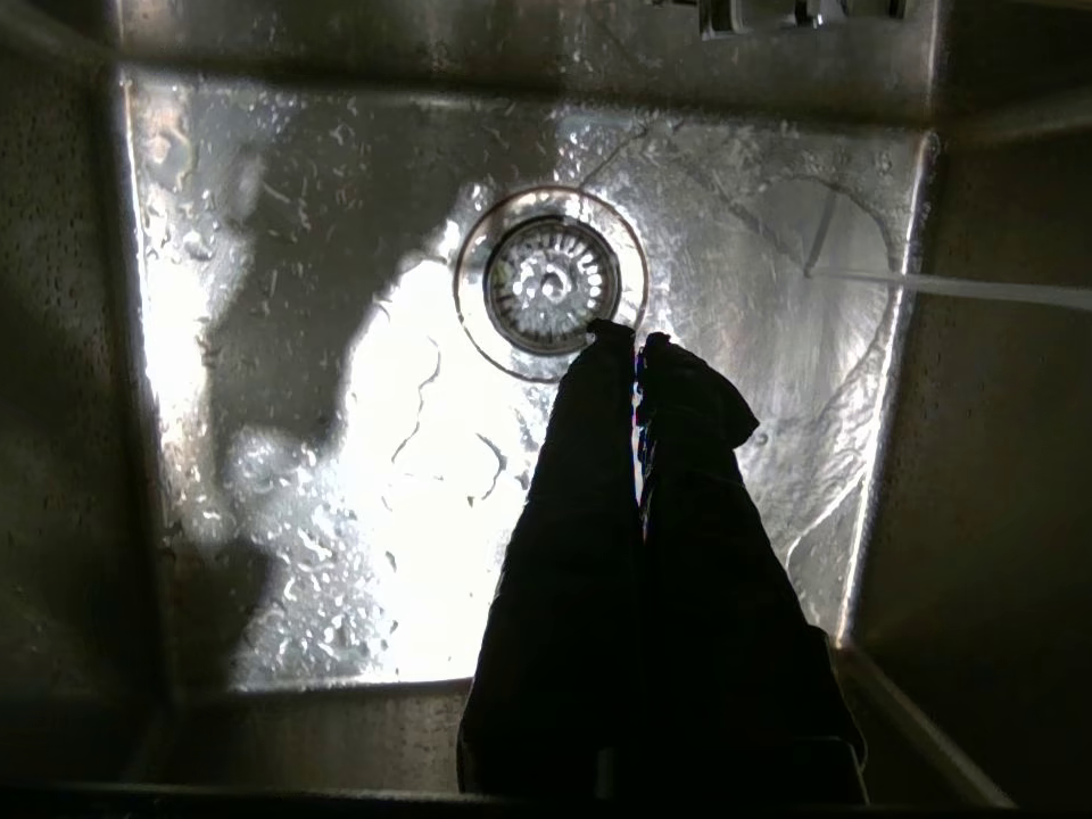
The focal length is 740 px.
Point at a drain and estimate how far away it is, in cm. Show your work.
Pixel: (553, 271)
Edges: (468, 333), (625, 223)
Apparent size = sqrt((625 - 468)**2 + (333 - 223)**2) = 192 px
Physical size ~ 11.2 cm
Distance from the camera = focal length * physical size / apparent size = 740 * 11.2 / 192 = 43.2 cm
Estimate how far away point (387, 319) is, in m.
0.420
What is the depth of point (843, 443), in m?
0.504
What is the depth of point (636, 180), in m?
0.426
